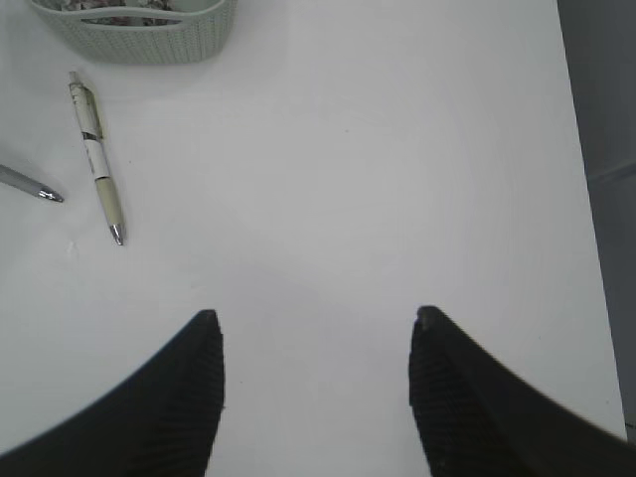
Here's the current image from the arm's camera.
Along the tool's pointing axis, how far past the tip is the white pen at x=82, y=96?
310 millimetres

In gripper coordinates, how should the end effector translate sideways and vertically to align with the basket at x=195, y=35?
left 84 millimetres, then up 47 millimetres

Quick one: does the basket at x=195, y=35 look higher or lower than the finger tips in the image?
higher

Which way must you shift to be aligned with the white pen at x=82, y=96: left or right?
left

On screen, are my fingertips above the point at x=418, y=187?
no

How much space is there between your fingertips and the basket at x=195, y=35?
308 millimetres

